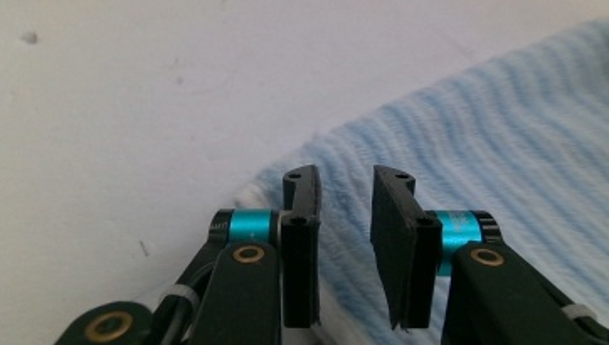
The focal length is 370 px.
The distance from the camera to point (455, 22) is 219 mm.
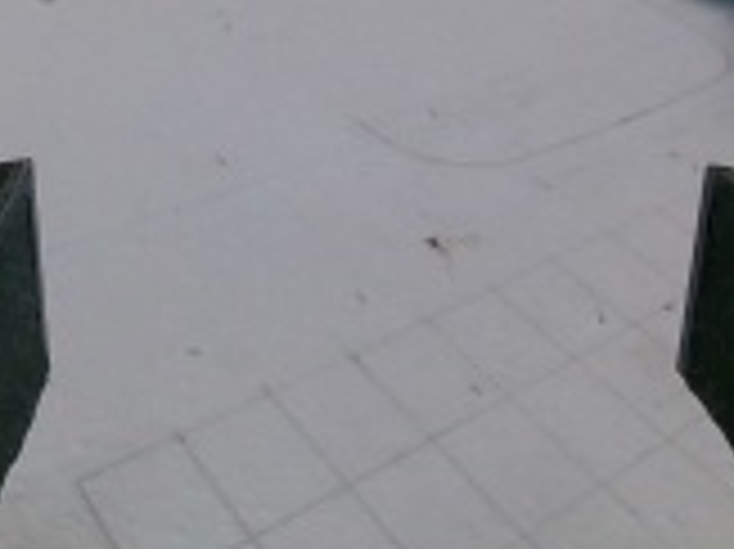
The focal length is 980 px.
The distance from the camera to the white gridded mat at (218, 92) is 266 mm.
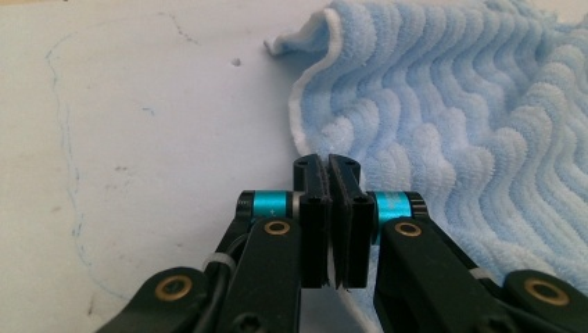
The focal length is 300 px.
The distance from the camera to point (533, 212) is 137 mm.
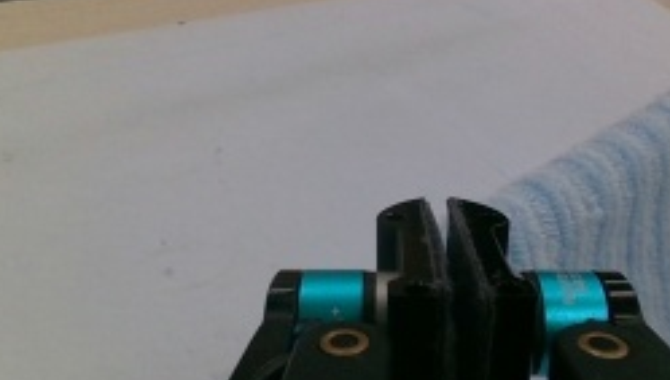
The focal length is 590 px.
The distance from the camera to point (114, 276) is 182 mm.
